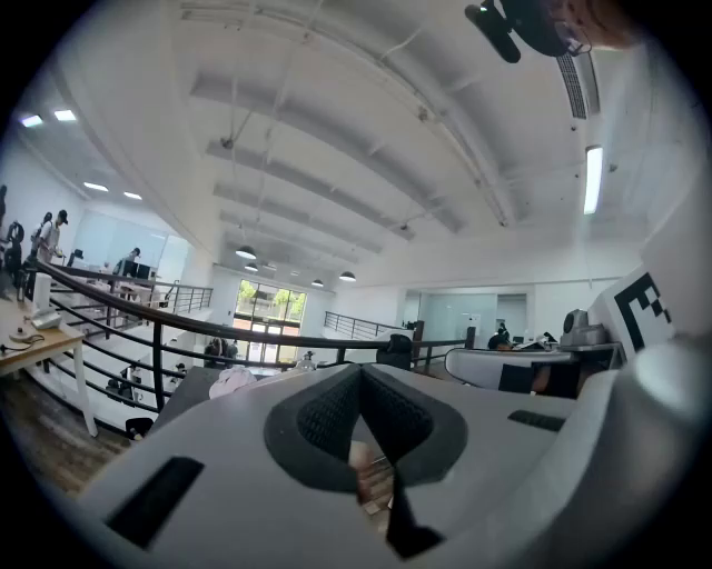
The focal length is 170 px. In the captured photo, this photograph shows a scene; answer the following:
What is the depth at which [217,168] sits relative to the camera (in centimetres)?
262.4

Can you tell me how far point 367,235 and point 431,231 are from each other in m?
1.997

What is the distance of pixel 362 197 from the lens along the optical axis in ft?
11.728

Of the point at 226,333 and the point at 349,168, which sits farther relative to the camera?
the point at 349,168

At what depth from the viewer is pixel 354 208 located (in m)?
3.837

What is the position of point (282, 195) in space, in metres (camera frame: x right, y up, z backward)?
(-1.921, 2.185, -3.736)

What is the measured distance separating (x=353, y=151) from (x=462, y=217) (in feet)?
9.000

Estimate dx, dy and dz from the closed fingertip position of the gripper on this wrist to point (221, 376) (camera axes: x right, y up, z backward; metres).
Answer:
(-0.707, -0.434, -0.540)

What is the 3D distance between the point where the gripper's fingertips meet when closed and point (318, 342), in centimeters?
132.7

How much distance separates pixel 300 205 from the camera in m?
4.138

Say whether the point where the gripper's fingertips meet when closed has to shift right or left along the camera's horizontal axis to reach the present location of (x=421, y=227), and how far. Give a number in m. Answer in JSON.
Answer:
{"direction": "right", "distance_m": 1.650}

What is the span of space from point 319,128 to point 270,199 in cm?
279.0

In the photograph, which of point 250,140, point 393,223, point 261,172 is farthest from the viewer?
point 393,223

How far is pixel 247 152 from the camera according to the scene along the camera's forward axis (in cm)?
241.5

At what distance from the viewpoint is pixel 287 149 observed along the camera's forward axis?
2.396 meters

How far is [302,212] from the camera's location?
4.522 meters

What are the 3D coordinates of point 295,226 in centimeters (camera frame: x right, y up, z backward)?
(-199.5, 176.0, -498.3)

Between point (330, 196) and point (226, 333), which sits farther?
point (330, 196)

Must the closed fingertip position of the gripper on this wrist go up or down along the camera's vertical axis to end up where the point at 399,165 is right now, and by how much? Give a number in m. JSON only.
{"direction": "up", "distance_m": 2.002}

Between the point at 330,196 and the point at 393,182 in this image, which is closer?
the point at 393,182

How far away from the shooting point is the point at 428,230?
166.17 inches

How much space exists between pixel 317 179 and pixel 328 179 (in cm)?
25.7

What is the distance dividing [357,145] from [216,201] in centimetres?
427.5

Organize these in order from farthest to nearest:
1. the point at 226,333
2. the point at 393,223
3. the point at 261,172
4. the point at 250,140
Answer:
the point at 393,223 → the point at 261,172 → the point at 250,140 → the point at 226,333

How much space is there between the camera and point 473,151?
1.573 m

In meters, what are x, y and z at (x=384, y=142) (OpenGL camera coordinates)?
(0.381, 2.037, -2.026)

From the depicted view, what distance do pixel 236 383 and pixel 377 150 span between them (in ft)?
10.238
